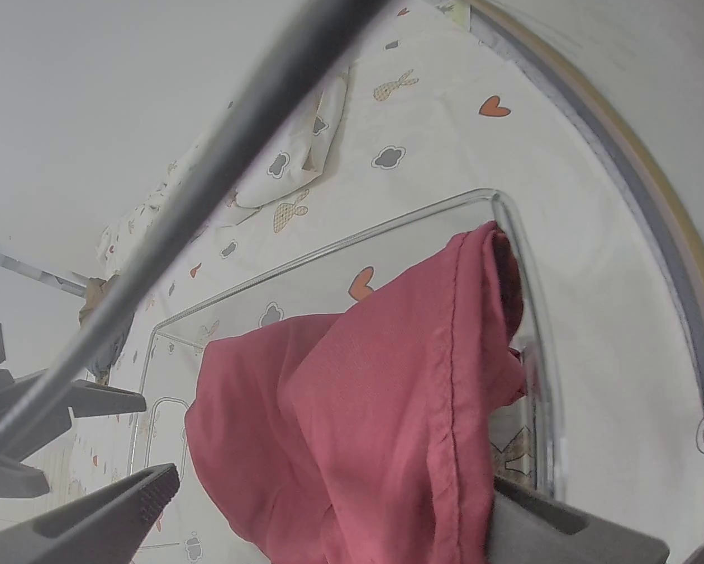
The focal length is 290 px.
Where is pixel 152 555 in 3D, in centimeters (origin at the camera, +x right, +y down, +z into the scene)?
(-36.1, 50.6, 31.2)

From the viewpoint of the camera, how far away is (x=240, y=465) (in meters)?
0.198

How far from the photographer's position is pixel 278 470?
0.200 metres

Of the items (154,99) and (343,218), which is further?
(154,99)

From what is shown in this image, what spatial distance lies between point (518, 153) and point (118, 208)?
1.809 meters

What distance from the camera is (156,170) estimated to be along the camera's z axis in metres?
1.131

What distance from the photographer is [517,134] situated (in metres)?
0.284

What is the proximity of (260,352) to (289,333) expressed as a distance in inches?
1.23

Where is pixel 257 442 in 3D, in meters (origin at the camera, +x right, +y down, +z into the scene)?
(-0.074, 0.128, 0.202)

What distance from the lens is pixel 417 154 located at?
0.355 meters

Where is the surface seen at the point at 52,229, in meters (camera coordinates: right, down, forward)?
(-2.005, -0.452, 1.354)

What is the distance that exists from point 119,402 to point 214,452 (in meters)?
0.091

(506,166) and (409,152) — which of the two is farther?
(409,152)

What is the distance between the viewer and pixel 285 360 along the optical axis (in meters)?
0.179

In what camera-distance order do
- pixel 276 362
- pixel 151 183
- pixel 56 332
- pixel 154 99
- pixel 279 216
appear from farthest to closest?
pixel 56 332 → pixel 151 183 → pixel 154 99 → pixel 279 216 → pixel 276 362

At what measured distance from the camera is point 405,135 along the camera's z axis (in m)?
0.382

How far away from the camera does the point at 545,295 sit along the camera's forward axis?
21.1 centimetres

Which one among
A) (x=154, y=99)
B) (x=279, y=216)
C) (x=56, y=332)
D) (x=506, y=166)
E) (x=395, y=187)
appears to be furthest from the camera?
(x=56, y=332)

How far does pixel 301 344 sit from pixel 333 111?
46.2 centimetres

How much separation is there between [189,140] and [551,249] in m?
1.268

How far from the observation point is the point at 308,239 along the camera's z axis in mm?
407

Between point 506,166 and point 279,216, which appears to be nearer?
point 506,166

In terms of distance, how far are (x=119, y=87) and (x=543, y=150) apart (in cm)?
129.6
